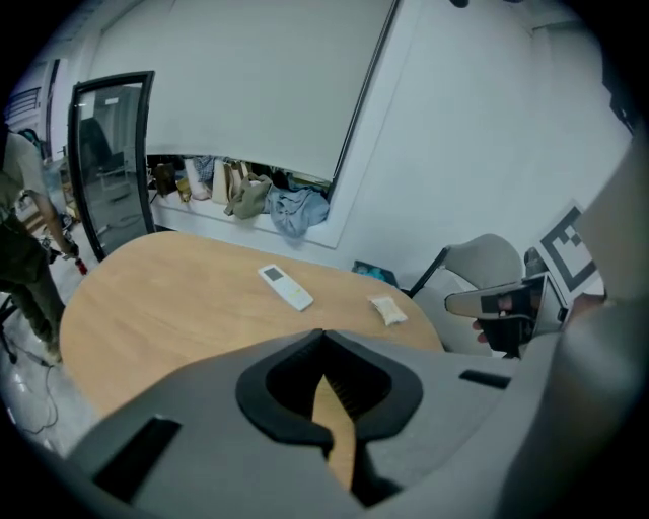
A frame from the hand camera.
Where along the depth axis is the swab packet @ (386,309), counting from the camera? Use a full sentence.
The estimated depth of the swab packet @ (386,309) from the camera is 0.370 m.
Which one is less deep in the scene, the spot at pixel (307,309) or the spot at pixel (234,203)? Use a full sentence.
Of the spot at pixel (307,309) and the spot at pixel (234,203), nearest the camera position is the spot at pixel (307,309).
What is the depth value of the remote control @ (286,287)? Use a full sentence.
The estimated depth of the remote control @ (286,287) from the camera is 0.341 m.
